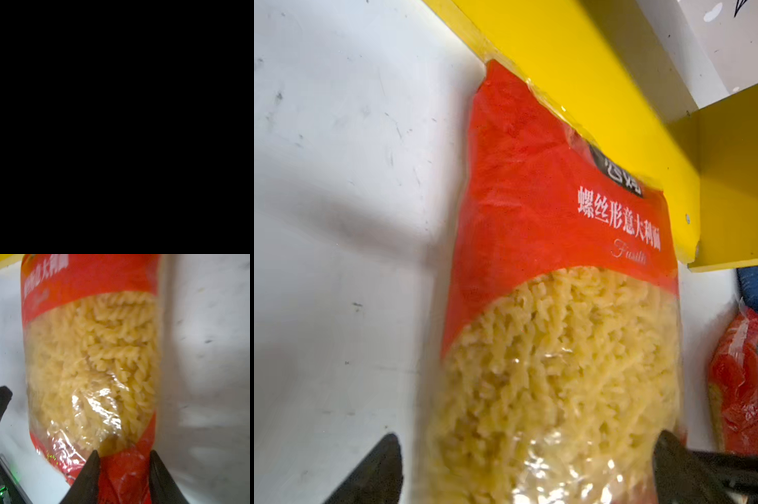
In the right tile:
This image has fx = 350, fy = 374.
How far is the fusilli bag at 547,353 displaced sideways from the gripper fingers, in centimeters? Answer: 1.0 centimeters to the right or so.
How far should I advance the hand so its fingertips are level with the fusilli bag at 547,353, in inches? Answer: Roughly 1.8 inches.
